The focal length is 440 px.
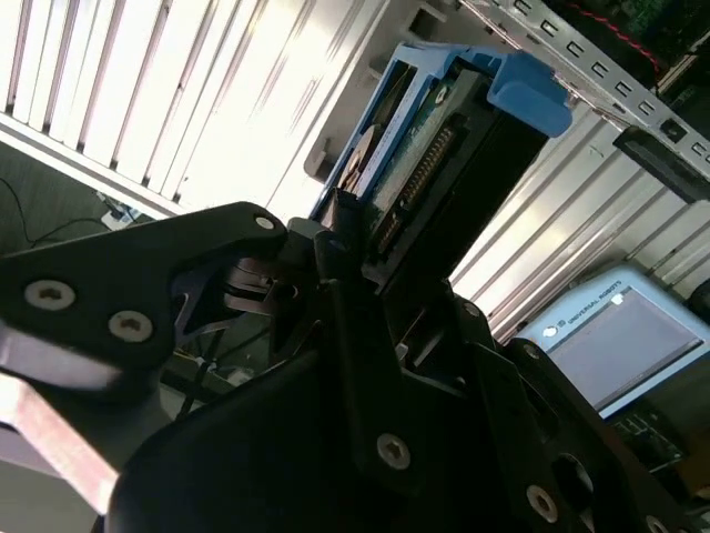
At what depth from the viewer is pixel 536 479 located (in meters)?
0.072

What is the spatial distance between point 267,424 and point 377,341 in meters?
0.027

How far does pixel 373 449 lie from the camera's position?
0.206 ft

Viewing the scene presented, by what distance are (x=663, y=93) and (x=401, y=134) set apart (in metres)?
0.425

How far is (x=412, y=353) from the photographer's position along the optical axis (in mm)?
127

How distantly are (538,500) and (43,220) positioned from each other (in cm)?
185.0

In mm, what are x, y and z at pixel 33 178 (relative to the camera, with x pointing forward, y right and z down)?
(1453, -1066, -288)

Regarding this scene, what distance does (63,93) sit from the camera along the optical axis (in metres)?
0.481

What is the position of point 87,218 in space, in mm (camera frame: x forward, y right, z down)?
(1520, -925, -161)

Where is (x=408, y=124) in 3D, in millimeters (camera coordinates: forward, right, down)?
(144, 18, -46)

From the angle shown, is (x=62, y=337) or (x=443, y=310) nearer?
(x=62, y=337)

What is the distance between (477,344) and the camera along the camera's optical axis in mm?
103

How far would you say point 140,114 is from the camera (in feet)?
1.606

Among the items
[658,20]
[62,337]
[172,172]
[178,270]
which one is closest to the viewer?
[62,337]

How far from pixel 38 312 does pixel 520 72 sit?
0.104m

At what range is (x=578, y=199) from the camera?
517 mm

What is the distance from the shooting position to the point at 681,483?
1913mm

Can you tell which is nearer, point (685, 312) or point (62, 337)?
point (62, 337)

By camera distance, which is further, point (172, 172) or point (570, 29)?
point (172, 172)

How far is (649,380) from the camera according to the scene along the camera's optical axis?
2.040 feet

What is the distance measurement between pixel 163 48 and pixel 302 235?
0.434 metres

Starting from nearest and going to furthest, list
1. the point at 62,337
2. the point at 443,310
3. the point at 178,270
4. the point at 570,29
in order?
1. the point at 62,337
2. the point at 178,270
3. the point at 443,310
4. the point at 570,29

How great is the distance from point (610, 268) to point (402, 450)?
1.864ft
